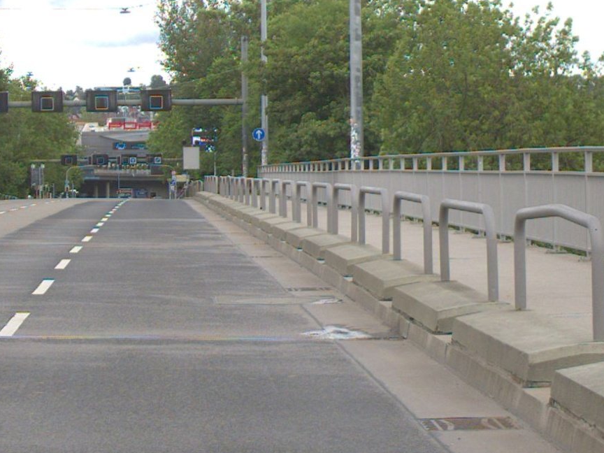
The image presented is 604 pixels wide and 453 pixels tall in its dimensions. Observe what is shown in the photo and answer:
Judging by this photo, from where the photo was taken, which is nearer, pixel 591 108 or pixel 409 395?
pixel 409 395

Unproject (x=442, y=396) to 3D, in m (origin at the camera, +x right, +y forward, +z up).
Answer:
(0.84, 14.55, -1.02)

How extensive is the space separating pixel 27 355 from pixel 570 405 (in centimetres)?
552

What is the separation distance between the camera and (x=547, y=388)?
13461 millimetres

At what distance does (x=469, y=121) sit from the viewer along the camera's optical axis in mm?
62780

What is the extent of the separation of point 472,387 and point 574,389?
1853 mm

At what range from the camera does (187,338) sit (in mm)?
18740

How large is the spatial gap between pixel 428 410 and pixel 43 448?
2.77 meters

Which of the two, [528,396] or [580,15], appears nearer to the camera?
[528,396]

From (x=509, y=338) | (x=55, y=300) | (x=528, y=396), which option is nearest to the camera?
(x=528, y=396)

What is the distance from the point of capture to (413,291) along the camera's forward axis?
70.7 ft

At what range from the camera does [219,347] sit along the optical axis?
18146 millimetres

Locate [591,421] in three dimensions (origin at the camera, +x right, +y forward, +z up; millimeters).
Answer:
(1432, 11982, -963)

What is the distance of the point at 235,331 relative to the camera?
771 inches

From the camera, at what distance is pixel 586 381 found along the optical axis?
1227 cm

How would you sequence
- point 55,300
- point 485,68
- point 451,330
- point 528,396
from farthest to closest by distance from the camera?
point 485,68 → point 55,300 → point 451,330 → point 528,396

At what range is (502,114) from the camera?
200 feet

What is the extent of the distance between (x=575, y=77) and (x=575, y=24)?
152cm

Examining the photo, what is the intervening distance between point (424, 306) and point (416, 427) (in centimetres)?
704

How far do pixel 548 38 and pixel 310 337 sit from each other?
46.5 meters

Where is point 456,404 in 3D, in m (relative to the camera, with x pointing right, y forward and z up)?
(0.91, 14.19, -1.04)

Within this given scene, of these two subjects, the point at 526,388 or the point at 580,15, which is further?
the point at 580,15

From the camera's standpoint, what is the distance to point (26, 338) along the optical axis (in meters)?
18.5
